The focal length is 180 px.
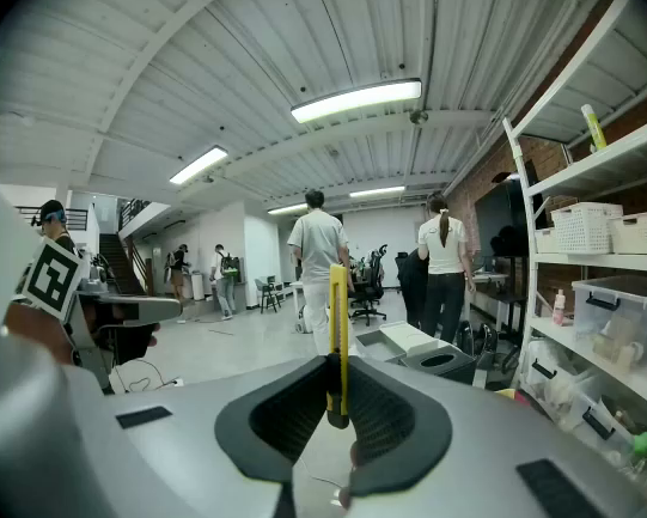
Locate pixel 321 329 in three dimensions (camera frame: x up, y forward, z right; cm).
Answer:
(-62.9, 154.6, -2.8)

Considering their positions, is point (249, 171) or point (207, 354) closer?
point (207, 354)

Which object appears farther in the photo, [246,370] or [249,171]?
[249,171]

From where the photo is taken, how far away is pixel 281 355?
199.1cm

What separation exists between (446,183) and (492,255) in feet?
10.292

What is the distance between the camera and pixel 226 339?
256.4 cm

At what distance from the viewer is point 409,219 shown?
510.9cm

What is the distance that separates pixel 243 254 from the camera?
4.456 metres

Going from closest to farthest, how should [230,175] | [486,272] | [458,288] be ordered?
1. [458,288]
2. [486,272]
3. [230,175]

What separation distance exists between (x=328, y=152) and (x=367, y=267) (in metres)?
2.522

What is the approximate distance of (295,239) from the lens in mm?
1507

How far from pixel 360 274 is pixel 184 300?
4898 mm

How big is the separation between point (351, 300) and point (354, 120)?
11.324ft

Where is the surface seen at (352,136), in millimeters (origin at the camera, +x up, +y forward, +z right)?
(1665, 2227, 357)

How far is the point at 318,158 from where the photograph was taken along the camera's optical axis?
313.1cm

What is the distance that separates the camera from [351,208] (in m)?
5.435

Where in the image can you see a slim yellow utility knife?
(340, 323)

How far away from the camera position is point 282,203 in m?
4.898
